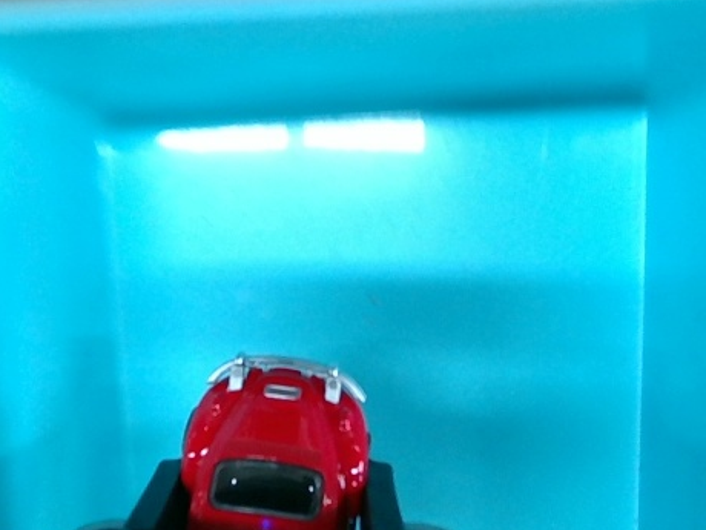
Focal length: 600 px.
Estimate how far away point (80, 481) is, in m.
0.219
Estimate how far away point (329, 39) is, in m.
0.156
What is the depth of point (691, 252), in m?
0.211
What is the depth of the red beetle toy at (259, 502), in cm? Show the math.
Real size ≈ 3.9 cm
Edge pixels: (191, 500), (359, 507)
Size in pixels = √((359 − 191)² + (507 − 500)²) = 168 px
Depth = focal length × real size ÷ size in pixels = 600 × 3.9 ÷ 168 = 13.9 cm
